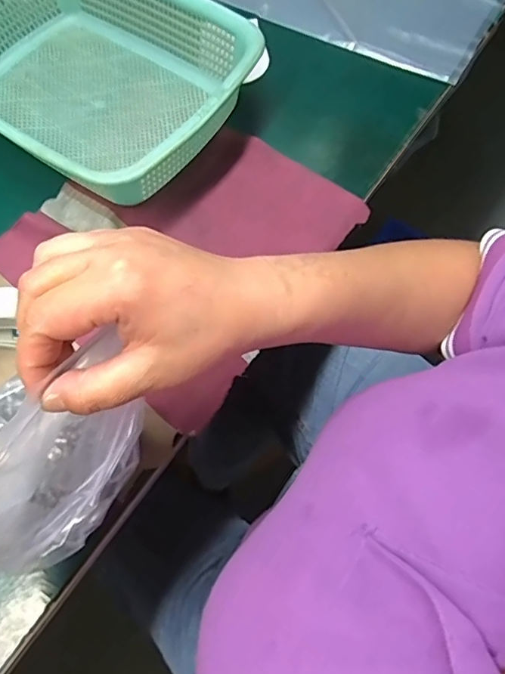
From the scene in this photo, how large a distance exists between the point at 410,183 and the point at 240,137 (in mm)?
1508

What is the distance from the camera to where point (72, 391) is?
0.225 m

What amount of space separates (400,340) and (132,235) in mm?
193

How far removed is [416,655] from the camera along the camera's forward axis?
21.3cm

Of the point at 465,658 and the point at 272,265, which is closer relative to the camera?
the point at 465,658

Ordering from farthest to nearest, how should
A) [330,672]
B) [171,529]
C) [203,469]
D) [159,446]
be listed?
[203,469]
[171,529]
[159,446]
[330,672]

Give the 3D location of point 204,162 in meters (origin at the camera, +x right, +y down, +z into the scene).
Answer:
(-0.046, -0.167, 0.477)

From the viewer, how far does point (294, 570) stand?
27.4 centimetres

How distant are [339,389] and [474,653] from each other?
1.341ft

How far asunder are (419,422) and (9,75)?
0.523m

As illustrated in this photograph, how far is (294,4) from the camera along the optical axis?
561 millimetres

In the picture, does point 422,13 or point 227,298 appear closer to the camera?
point 227,298

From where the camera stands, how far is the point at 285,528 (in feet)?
0.981

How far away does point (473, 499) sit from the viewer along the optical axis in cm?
23.4

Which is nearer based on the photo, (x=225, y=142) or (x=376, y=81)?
(x=225, y=142)

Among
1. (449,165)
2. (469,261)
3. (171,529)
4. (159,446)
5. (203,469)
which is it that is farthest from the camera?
(449,165)

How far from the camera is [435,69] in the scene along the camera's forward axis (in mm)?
528

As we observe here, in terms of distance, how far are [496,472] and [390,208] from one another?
178.0 cm

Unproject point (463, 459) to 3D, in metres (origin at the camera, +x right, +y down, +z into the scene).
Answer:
(0.097, 0.056, 0.250)

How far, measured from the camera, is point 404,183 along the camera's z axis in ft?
6.018

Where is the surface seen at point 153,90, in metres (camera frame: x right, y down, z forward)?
(-0.105, -0.260, 0.518)

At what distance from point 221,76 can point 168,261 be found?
14.12 inches

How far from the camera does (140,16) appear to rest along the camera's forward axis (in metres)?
0.509
